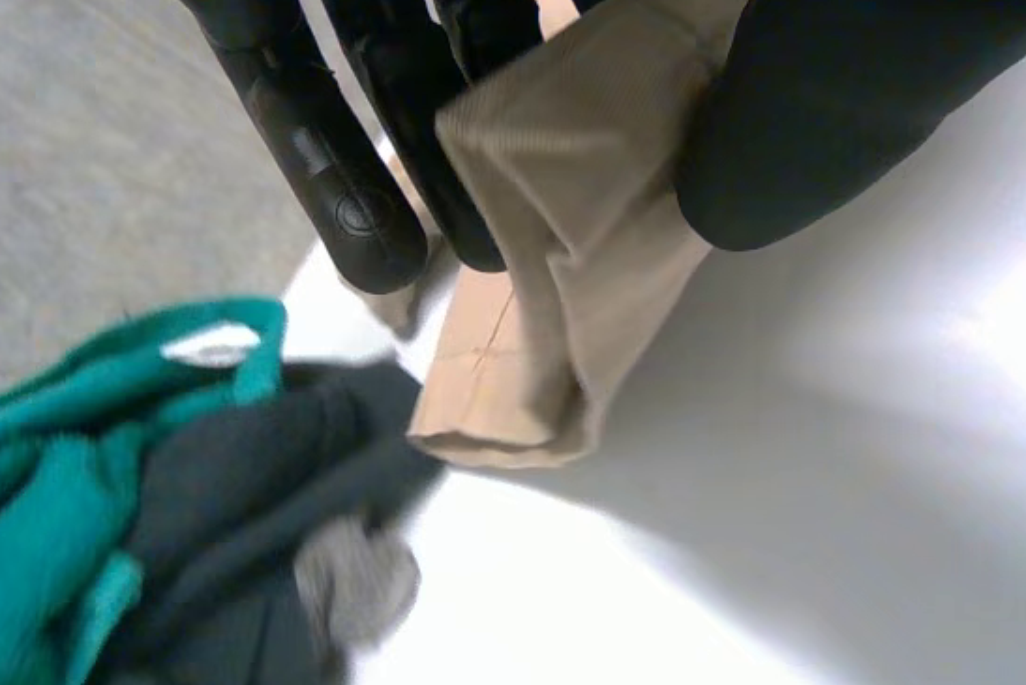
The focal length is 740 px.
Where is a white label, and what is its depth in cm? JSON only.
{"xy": [224, 346], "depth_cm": 37.2}
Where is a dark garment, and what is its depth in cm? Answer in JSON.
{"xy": [214, 646], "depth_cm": 27.7}
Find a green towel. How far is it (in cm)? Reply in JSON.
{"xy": [64, 440], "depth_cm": 30.6}
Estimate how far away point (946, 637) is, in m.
0.190
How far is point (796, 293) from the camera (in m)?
0.268
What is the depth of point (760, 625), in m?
0.216
